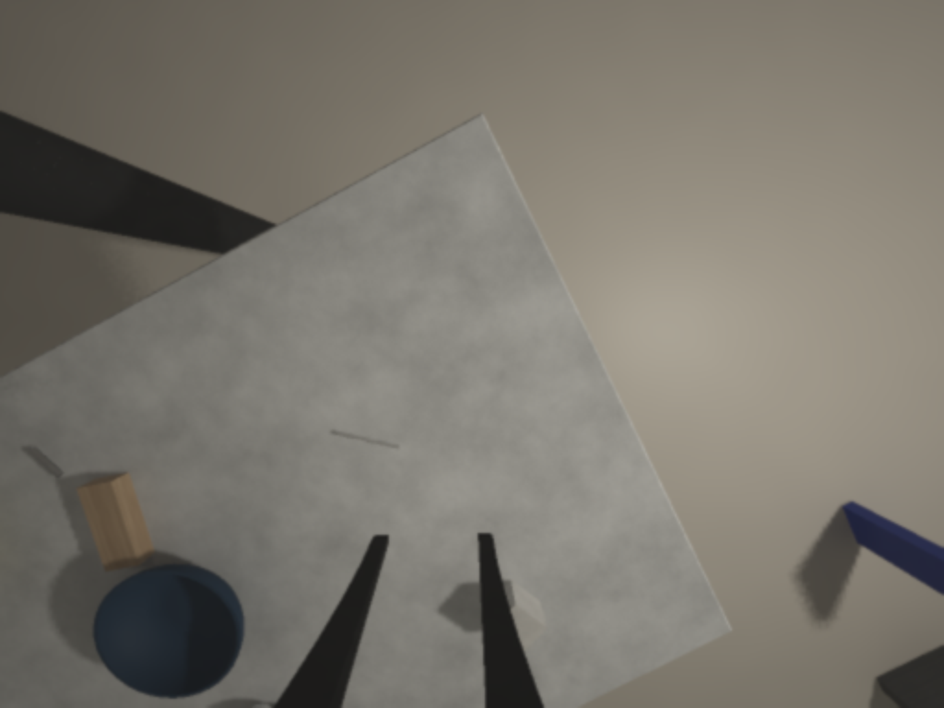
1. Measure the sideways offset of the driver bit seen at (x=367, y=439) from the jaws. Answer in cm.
My estimate is 7.1 centimeters to the left.
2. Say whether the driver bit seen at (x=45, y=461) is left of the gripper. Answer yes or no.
Yes
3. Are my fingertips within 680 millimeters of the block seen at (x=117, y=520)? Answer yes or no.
Yes
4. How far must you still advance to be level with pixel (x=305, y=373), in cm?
I'd say 18.5 centimeters.
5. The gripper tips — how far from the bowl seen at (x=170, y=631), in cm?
Looks like 36.5 centimeters.
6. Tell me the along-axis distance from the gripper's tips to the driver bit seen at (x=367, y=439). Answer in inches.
About 7.2 inches.
